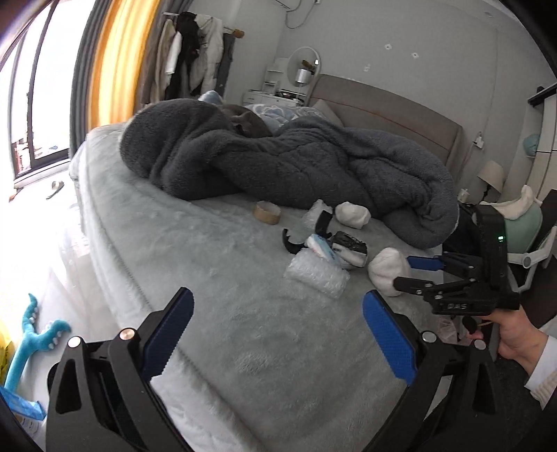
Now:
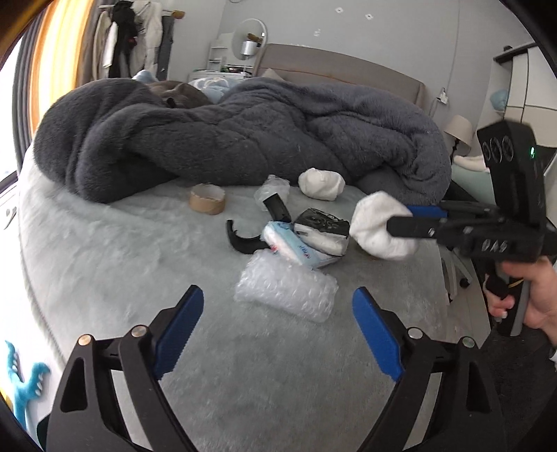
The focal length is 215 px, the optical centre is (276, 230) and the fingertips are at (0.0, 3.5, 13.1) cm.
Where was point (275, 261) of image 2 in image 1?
[313, 255]
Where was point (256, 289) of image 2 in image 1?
[300, 269]
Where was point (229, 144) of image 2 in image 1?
[287, 174]
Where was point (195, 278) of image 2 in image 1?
[259, 261]
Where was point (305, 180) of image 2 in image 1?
[340, 210]
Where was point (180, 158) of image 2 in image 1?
[251, 179]
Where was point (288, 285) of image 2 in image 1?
[319, 270]
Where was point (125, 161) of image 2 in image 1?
[207, 172]
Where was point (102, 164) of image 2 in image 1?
[193, 171]
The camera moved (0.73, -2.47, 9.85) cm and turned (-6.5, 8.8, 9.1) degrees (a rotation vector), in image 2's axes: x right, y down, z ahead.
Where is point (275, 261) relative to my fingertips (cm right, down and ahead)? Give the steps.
In image 1: (313, 255)
Lens distortion: small
Corrected for the turn = (313, 255) rotated by (6.5, -8.8, -9.1) degrees = (281, 227)
Shift in y = 227 - 261 = -34 px
Pixels from centre = 227 - 230 = -3 px
Depth = (focal length * move down - pixels from centre * move ahead) / shift = (215 * (-2.47) - (-3) * 9.85) / (-34) = (-531.05 - (-29.55)) / (-34) = -501.5 / (-34) = 14.8 cm
Right of the camera = (x - centre x) * depth / focal length = (275 - 276) * 14.8 / 215 = -0.1 cm
Down from the camera = (y - centre y) * depth / focal length = (261 - 230) * 14.8 / 215 = 2.1 cm
Offset = (right, down, depth) - fingertips = (-0.1, 2.1, 14.8) - (0.0, 3.5, 13.1) = (-0.1, -1.4, 1.7) cm
If I closed now, would that point be between the fingertips? no
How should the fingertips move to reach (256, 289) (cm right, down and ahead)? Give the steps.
In image 1: (300, 269)
Lens distortion: small
Corrected for the turn = (300, 269) rotated by (6.5, -8.8, -9.1) degrees = (271, 242)
Shift in y = 242 - 289 = -47 px
Pixels from centre = 242 - 230 = 12 px
Depth = (focal length * move down - pixels from centre * move ahead) / shift = (215 * (-2.47) - 12 * 9.85) / (-47) = (-531.05 - 118.2) / (-47) = -649.25 / (-47) = 13.8 cm
Right of the camera = (x - centre x) * depth / focal length = (256 - 276) * 13.8 / 215 = -1.3 cm
Down from the camera = (y - centre y) * depth / focal length = (289 - 230) * 13.8 / 215 = 3.8 cm
Offset = (right, down, depth) - fingertips = (-1.3, 3.8, 13.8) - (0.0, 3.5, 13.1) = (-1.3, 0.3, 0.7) cm
If I closed now, would that point be between the fingertips? maybe
